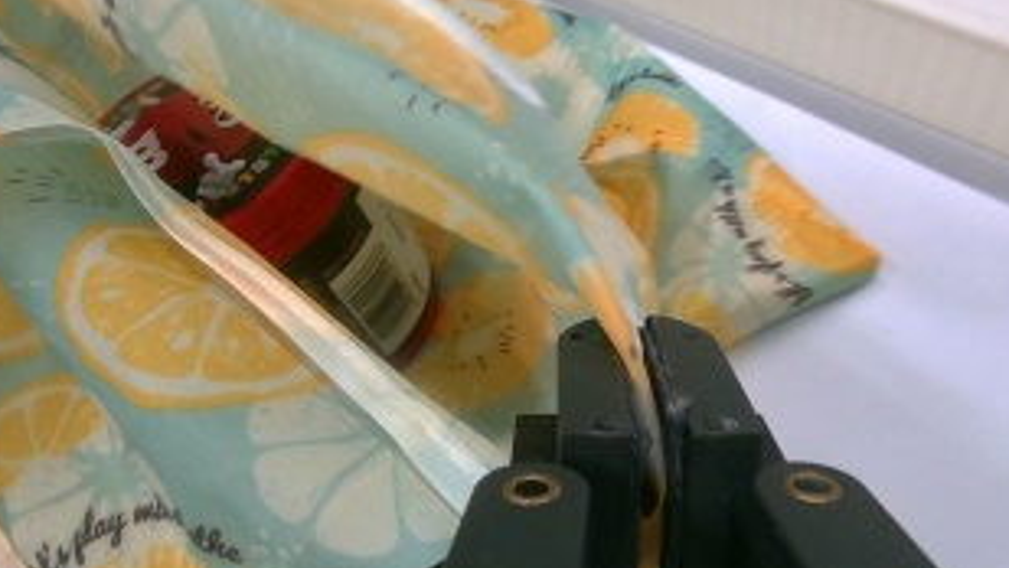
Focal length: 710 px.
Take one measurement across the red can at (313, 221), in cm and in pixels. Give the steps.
Real span ≈ 8.6 cm
Edge pixels: (145, 85), (429, 316)
Span in the image = sqrt((429 - 145)^2 + (316 - 85)^2) = 366 px
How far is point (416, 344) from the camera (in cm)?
18.1
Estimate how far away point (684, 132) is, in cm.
20.0
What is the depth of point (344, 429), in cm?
11.8
